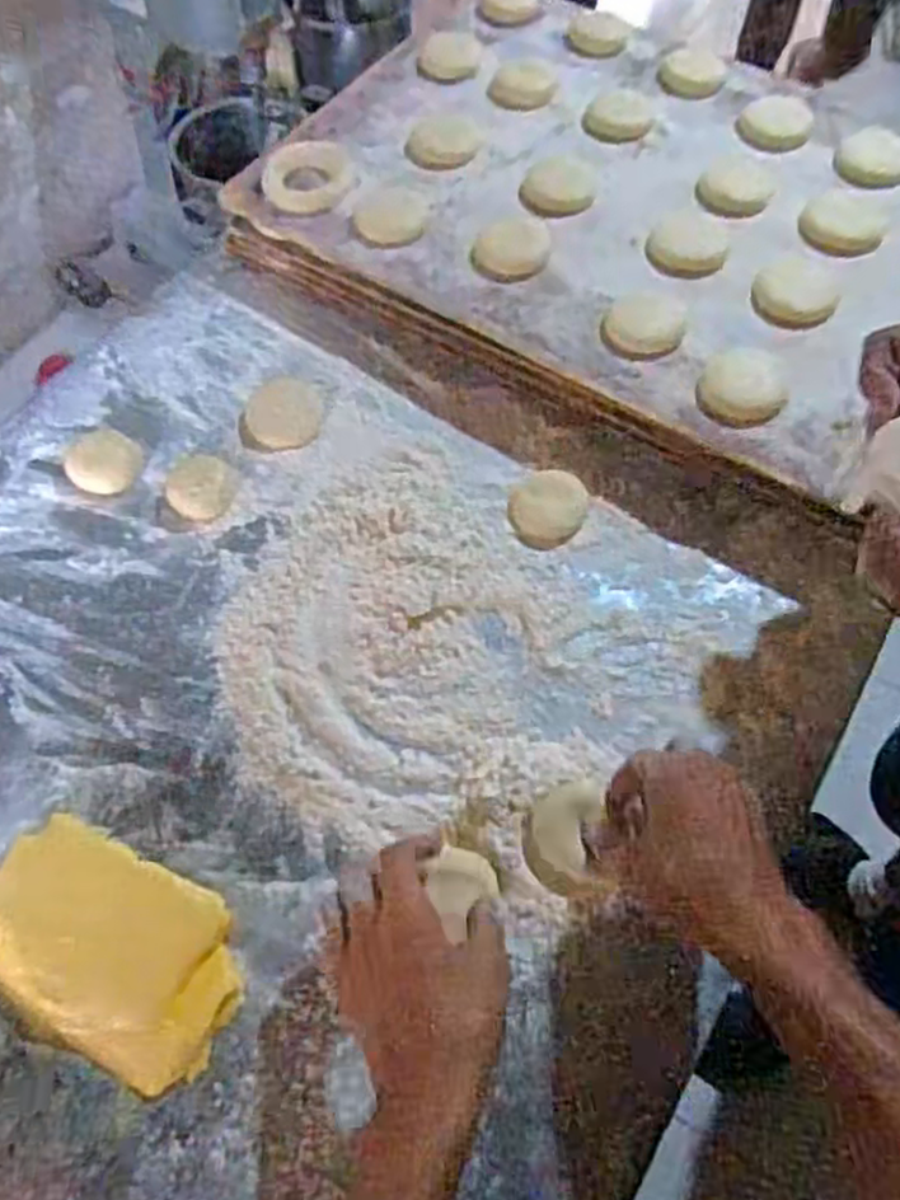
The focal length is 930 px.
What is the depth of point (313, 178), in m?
0.766
